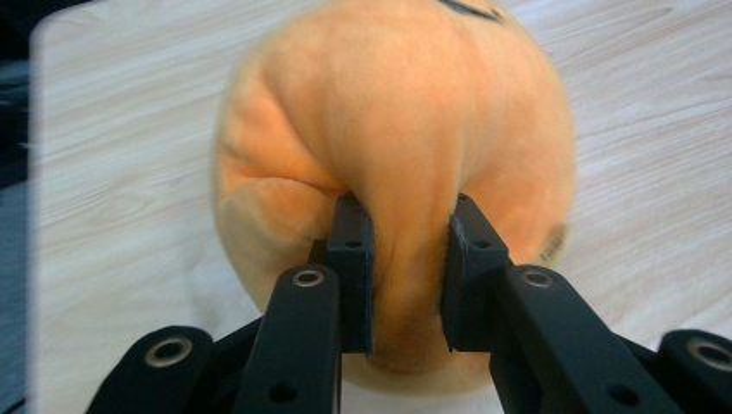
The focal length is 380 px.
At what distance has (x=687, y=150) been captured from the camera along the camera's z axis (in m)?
0.20

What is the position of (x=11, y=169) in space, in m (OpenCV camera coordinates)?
(-0.980, -0.104, 1.028)

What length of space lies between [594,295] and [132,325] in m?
0.22

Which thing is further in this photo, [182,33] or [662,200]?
[182,33]

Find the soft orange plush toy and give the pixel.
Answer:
[392,130]

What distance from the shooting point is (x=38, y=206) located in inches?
8.47

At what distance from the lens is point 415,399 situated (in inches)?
5.95

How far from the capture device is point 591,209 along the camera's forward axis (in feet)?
0.61

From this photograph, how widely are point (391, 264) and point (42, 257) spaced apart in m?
0.21

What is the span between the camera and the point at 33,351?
0.586ft

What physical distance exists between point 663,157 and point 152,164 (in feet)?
0.94

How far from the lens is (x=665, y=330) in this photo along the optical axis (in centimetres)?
16.1

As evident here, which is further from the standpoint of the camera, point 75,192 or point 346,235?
point 75,192

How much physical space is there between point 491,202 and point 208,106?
0.619 feet

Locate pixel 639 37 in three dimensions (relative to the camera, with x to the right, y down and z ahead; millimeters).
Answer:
(174, -108, 236)

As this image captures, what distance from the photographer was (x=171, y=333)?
6.1 centimetres

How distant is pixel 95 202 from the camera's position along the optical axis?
0.696 feet

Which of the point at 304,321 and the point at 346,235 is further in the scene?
the point at 346,235
